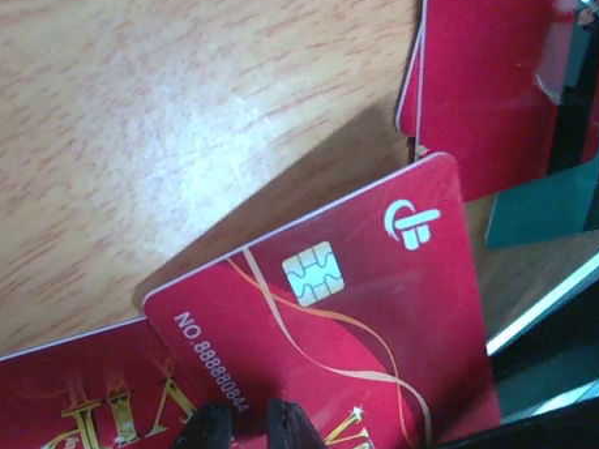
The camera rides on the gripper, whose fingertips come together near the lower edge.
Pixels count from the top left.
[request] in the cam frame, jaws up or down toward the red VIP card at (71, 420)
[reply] up
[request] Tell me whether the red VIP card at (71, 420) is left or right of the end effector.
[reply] left
